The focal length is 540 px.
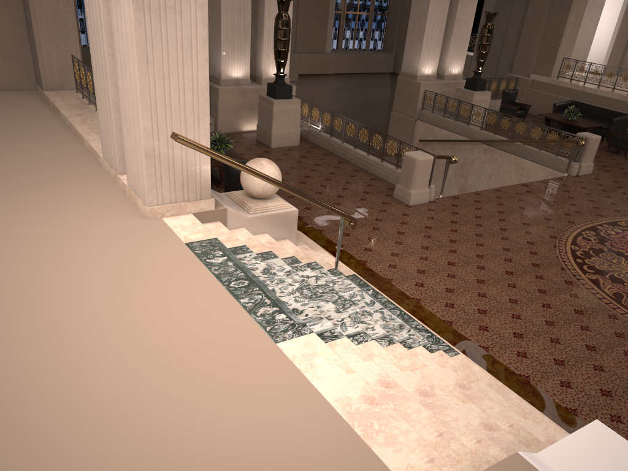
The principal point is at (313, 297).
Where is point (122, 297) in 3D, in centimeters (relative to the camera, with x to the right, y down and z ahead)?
(-151, 0, 428)

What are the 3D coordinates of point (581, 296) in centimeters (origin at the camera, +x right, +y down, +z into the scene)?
(345, -1, 697)

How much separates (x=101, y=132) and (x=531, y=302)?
566 cm

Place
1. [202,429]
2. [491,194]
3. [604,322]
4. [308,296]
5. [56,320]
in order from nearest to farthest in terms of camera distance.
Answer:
1. [202,429]
2. [56,320]
3. [308,296]
4. [604,322]
5. [491,194]

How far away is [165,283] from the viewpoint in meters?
4.51

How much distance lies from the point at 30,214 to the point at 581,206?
29.6 feet

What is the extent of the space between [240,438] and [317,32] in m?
19.7

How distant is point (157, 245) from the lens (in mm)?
5095

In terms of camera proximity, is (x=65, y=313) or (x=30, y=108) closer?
(x=65, y=313)

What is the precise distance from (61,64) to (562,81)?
13.8m

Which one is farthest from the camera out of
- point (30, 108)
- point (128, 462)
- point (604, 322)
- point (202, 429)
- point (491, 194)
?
point (491, 194)

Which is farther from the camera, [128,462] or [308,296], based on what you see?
[308,296]

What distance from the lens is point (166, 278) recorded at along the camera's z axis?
15.0 feet

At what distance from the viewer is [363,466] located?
118 inches

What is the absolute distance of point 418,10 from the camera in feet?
46.6

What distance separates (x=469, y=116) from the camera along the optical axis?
13.7m

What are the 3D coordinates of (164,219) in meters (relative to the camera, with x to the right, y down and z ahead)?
(-1.55, -0.80, 5.60)

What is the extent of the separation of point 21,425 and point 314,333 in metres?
2.00

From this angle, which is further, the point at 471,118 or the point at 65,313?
the point at 471,118

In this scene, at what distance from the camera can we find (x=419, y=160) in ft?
29.2

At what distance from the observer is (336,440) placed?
10.4 feet

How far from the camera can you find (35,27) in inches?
356

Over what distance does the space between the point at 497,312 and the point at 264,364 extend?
3744 mm
